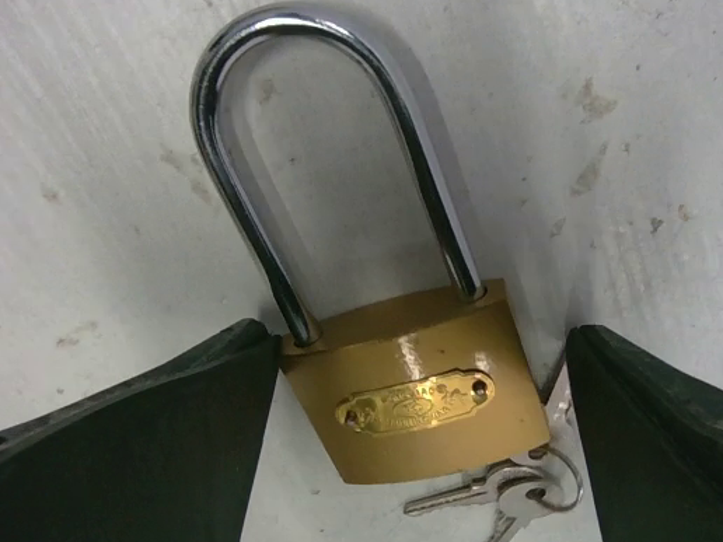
To reach the key located at 521,495 starting at the long-shackled brass padlock, which would be the wrong way to move in the image, right or left? Answer: left
Which way should a wrist camera swing, right or left, to re-center its view from the long-shackled brass padlock to the key located at 521,495? Answer: right
Sorting the long-shackled brass padlock and the key located at 521,495 by pixel row counted from the top, largest first, which ends up first in the list: the key located at 521,495 or the long-shackled brass padlock? Answer: the key
